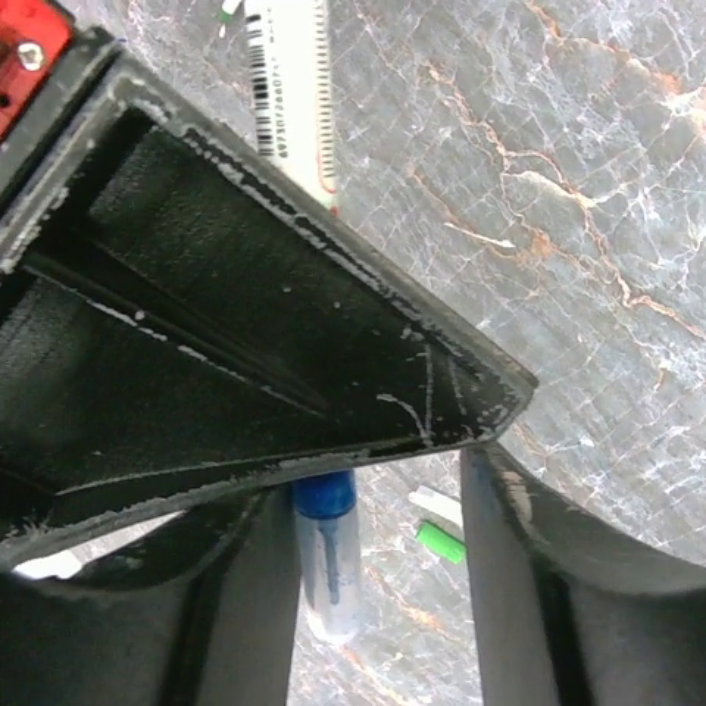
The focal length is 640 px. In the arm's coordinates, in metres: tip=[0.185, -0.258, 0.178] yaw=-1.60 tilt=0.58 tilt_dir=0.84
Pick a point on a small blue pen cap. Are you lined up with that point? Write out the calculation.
Small blue pen cap: at (324, 493)
Where the gripper would land: (555, 227)
Error right in the picture ≈ 0.004 m
Error up in the picture ≈ 0.008 m (as if seen from straight overhead; perspective puts the point's pixel below the landing spot)
Picture right, in the arm's axes = (cos(yaw), sin(yaw)) = (cos(-1.60), sin(-1.60)) = (-0.029, -1.000)
Picture up, in the arm's axes = (-sin(yaw), cos(yaw)) = (1.000, -0.029)
Move = error right * picture right + error up * picture up = 0.004 * (-0.029, -1.000) + 0.008 * (1.000, -0.029) = (0.008, -0.004) m
New position = tip + move = (0.185, -0.258) + (0.008, -0.004) = (0.193, -0.262) m
Length of the move = sqrt(0.008^2 + (-0.004)^2) = 0.009 m
Lined up (within 0.02 m)? 0.009 < 0.02, so yes
